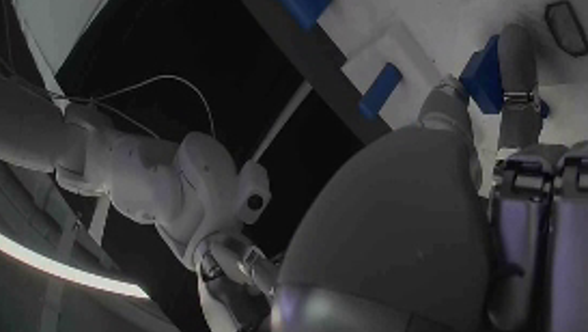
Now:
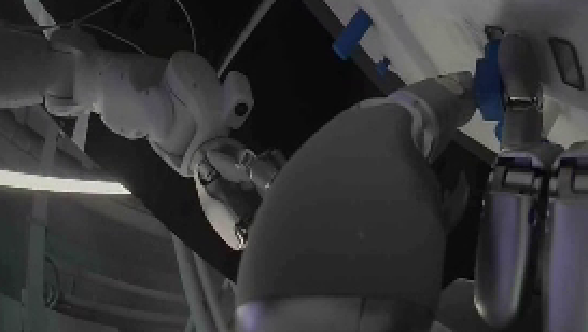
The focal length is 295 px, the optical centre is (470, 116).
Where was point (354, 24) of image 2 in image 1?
[378, 86]
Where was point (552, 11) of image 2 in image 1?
out of view
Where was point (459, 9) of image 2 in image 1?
out of view
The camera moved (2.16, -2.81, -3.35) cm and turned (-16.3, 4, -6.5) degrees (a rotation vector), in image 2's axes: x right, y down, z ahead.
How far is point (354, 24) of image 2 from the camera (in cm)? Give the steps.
Same point in image 1: (378, 86)
Lens distortion: too large to triangulate
Depth by eye ~ 22.8 cm
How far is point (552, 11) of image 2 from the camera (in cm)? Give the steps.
Same point in image 1: out of view, so can't triangulate
Depth by eye ~ 9.7 cm
